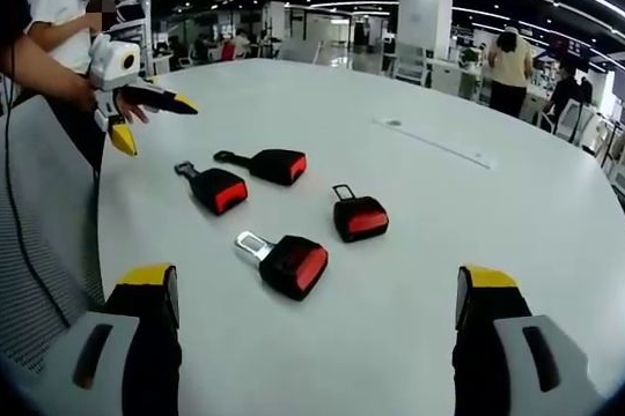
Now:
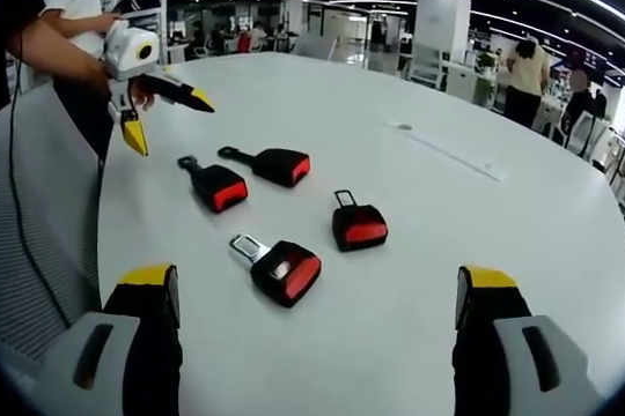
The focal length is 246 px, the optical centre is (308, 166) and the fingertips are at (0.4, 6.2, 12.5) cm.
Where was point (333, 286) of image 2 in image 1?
[339, 277]
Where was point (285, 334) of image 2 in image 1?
[290, 330]
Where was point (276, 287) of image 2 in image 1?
[285, 280]
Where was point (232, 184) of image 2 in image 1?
[230, 185]
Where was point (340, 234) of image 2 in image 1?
[343, 225]
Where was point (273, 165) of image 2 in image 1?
[270, 165]
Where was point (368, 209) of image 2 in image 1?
[367, 200]
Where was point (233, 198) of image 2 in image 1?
[233, 199]
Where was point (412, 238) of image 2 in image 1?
[411, 227]
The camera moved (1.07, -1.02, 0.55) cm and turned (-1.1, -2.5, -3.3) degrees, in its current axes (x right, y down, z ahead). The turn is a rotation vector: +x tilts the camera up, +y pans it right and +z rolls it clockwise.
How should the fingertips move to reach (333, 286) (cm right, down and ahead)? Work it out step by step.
Match in image 1: (339, 277)
Lens distortion: too large to triangulate
Depth ≈ 21.1 cm
Right of the camera ≈ 2.4 cm
Down from the camera ≈ 11.2 cm
Offset = (right, down, depth) − fingertips = (2.4, 11.2, 21.1) − (0.4, 6.2, 12.5) = (2.0, 5.0, 8.6) cm
Would closing now pinch that exact spot? no
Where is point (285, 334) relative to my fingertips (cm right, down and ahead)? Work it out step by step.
Match in image 1: (290, 330)
Lens distortion: too large to triangulate
Depth ≈ 16.4 cm
Right of the camera ≈ -1.9 cm
Down from the camera ≈ 13.6 cm
Offset = (right, down, depth) − fingertips = (-1.9, 13.6, 16.4) − (0.4, 6.2, 12.5) = (-2.3, 7.4, 3.9) cm
Would closing now pinch that exact spot? no
